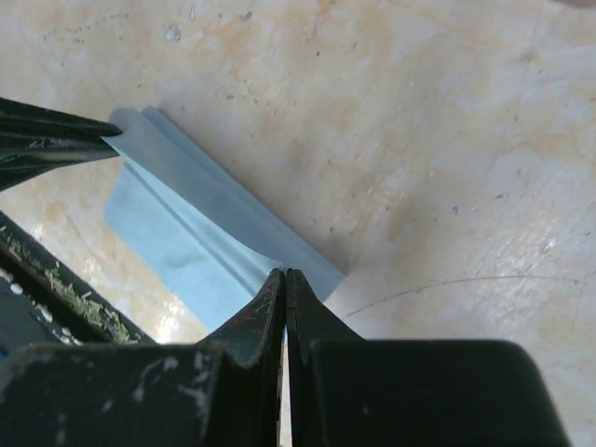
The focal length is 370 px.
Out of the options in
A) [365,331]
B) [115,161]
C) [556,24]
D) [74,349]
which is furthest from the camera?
[115,161]

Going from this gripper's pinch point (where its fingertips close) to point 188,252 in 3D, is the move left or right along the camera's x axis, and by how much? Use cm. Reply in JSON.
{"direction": "left", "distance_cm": 5.7}

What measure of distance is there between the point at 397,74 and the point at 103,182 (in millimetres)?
177

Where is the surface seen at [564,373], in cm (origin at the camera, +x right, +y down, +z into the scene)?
(10.6, 5.9, 14.4)

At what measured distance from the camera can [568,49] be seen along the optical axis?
12.9 cm

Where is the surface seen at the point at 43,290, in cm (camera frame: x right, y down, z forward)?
(-19.2, 4.8, 27.2)

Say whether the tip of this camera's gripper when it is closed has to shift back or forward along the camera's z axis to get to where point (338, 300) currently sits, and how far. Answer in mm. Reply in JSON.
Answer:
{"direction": "forward", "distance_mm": 26}

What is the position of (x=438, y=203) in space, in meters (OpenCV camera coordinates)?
(0.059, -0.010, 0.152)

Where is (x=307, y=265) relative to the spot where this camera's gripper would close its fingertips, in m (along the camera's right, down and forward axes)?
(0.008, -0.002, 0.023)

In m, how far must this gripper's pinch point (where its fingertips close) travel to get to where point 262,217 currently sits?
0.041

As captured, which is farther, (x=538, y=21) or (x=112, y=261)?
(x=112, y=261)

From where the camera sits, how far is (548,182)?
0.137 m

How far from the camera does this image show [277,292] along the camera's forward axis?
0.372 feet

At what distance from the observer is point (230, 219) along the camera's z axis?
0.581 ft

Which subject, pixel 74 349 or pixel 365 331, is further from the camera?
pixel 365 331

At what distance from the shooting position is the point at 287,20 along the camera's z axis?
16.5 cm

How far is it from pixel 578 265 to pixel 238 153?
0.501 ft

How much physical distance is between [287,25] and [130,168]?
117mm

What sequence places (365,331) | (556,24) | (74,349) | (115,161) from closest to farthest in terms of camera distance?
(74,349) → (556,24) → (365,331) → (115,161)

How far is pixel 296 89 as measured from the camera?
16.8cm

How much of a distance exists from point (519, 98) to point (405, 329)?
0.105 m

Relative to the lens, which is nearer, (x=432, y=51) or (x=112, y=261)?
(x=432, y=51)

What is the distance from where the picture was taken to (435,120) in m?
0.148

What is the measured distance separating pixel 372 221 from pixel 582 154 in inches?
3.18

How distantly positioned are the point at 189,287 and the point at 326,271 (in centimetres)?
8.2

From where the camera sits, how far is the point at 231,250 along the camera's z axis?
0.603 feet

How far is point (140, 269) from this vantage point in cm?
21.9
